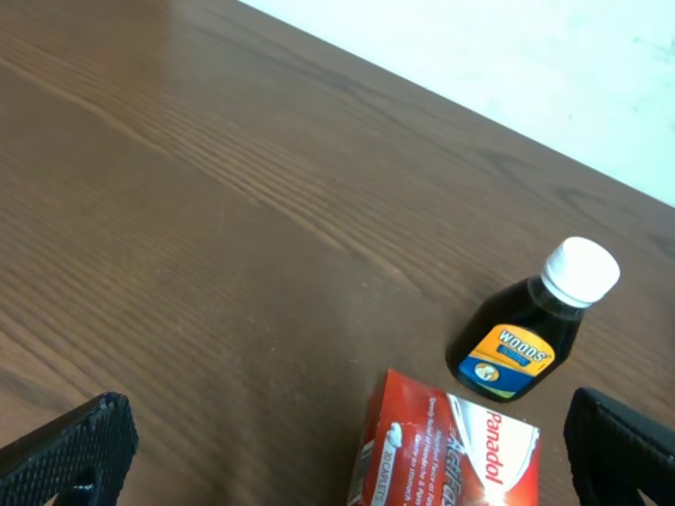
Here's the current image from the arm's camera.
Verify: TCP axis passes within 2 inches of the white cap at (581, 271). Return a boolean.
False
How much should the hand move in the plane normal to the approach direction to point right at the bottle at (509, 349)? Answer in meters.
You'd move 0.093 meters right and 0.085 meters down.
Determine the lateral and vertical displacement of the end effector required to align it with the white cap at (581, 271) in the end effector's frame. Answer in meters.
Shift 0.114 meters right and 0.029 meters down.
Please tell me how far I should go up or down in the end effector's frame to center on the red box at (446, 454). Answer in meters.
Move the gripper 0.106 meters down.
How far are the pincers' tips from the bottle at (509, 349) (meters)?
It measures 0.182 meters.
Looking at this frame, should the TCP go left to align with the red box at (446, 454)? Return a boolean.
False
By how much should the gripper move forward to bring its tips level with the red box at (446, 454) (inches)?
About 3.1 inches.
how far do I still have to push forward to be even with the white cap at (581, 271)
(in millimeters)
Around 117 millimeters to go.
